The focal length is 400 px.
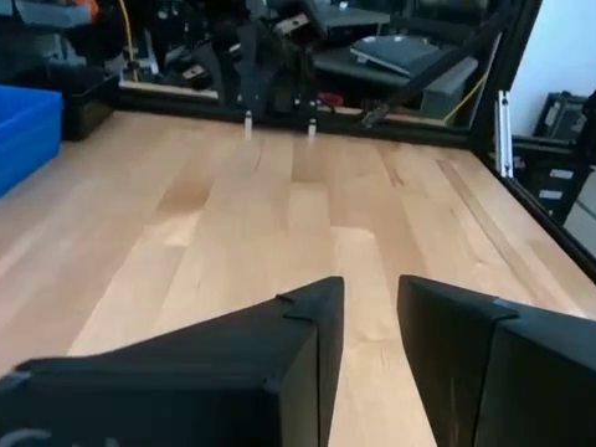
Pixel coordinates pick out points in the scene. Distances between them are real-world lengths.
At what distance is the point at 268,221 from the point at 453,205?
24.9 centimetres

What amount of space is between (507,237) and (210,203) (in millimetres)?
349

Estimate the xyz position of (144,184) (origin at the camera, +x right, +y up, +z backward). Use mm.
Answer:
(-175, 45, -481)

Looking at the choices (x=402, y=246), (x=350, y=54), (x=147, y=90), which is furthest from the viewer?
(x=350, y=54)

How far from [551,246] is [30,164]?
1.979ft

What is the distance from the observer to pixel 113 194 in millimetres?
455

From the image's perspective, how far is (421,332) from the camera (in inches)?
3.19

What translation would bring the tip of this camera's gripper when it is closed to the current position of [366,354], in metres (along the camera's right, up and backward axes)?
(0.032, -0.077, -0.186)

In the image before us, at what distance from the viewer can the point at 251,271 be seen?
0.365 metres

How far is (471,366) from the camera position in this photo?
0.058 metres

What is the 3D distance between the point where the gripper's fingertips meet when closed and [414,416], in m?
0.188

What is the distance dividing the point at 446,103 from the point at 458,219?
1.221 feet

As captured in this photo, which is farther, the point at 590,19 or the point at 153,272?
the point at 590,19

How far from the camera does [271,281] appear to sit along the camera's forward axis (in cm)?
35.6

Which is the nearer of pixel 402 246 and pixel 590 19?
pixel 402 246

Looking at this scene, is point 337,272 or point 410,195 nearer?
point 337,272

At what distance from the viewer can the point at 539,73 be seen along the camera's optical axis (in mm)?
2563

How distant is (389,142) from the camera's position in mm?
697

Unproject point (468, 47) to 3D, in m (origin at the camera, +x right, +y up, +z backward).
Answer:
(0.285, 0.294, -0.649)

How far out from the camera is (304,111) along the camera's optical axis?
2.260 feet

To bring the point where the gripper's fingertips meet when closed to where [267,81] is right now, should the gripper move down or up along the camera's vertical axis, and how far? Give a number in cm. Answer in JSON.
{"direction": "up", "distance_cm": 17.0}

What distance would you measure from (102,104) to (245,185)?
28.4 cm

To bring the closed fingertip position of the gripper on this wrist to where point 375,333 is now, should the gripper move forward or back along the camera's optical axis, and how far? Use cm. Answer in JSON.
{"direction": "forward", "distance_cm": 20.5}

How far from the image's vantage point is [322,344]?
66 mm

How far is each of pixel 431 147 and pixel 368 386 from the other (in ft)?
1.747

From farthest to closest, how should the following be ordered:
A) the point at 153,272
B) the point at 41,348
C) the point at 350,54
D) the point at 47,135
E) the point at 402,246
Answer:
the point at 350,54 → the point at 47,135 → the point at 402,246 → the point at 153,272 → the point at 41,348

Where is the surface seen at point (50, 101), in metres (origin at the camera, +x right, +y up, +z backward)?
(-0.282, 0.140, -0.485)
